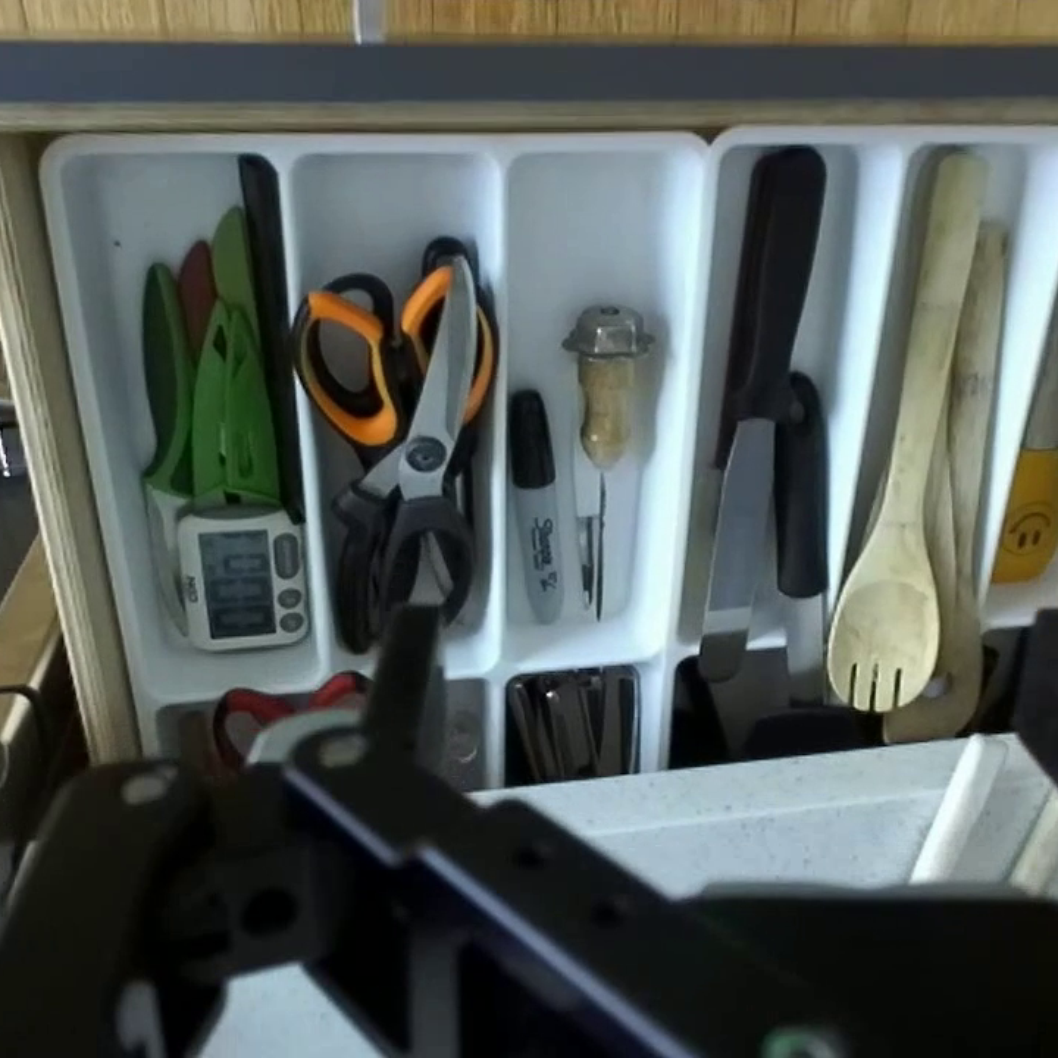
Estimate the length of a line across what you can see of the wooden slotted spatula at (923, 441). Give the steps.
True size ~ 29.6 cm
Opposite edges: (870, 710), (980, 159)
Size in the image = sqrt((980 - 870)**2 + (710 - 159)**2) = 562 px
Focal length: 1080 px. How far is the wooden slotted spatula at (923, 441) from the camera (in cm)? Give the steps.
Depth = focal length * true size / size in the image = 1080 * 29.6 / 562 = 56.9 cm
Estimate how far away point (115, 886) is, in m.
0.093
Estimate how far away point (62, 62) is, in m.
0.371
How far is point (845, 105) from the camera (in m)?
0.434
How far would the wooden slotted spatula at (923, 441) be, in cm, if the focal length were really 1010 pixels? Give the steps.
Depth = focal length * true size / size in the image = 1010 * 29.6 / 562 = 53.2 cm
